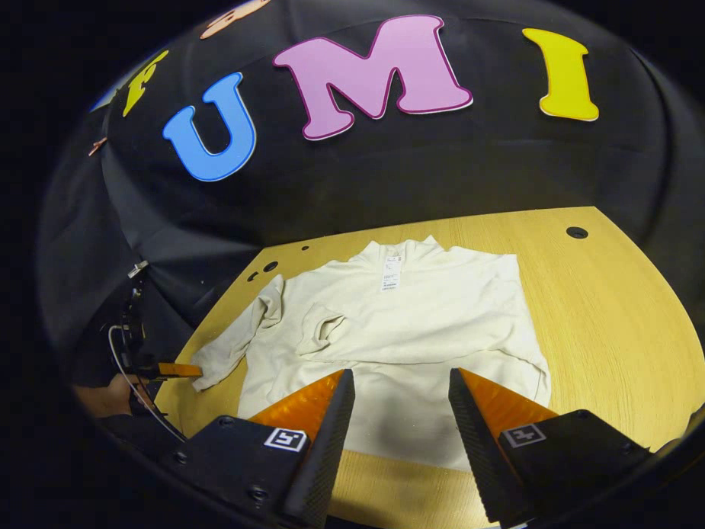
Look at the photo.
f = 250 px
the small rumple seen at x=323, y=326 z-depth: 16 in
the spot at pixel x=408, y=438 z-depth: 8 in
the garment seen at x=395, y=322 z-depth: 15 in
